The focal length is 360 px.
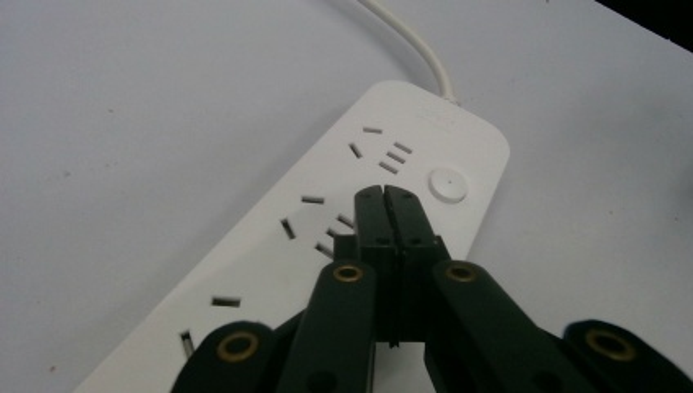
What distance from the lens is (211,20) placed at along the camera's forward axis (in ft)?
0.717

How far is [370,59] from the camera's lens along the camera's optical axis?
0.718 feet

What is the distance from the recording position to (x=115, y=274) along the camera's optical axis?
125 millimetres

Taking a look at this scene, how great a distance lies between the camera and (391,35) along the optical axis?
0.238m

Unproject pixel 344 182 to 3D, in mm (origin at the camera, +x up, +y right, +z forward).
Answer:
(5, -1, 125)

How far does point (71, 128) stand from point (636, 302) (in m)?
0.259

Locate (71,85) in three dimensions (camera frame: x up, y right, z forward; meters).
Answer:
(0.054, -0.135, 0.172)

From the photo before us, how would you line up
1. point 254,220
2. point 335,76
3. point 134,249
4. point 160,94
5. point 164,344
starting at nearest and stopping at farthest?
point 164,344 → point 254,220 → point 134,249 → point 160,94 → point 335,76

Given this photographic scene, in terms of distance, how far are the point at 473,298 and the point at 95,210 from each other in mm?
143

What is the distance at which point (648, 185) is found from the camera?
0.626 feet

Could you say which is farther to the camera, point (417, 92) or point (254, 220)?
point (417, 92)

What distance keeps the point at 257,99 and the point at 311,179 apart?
8.4 centimetres

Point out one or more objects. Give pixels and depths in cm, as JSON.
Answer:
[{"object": "round switch button", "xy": [448, 182], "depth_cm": 12.9}, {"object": "power strip", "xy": [425, 136], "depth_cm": 14.3}]

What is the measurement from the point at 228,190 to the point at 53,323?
73 millimetres

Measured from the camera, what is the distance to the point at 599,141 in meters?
0.206

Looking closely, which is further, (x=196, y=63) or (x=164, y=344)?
(x=196, y=63)

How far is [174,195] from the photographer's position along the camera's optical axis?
14.6 cm

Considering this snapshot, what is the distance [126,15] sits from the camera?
209mm
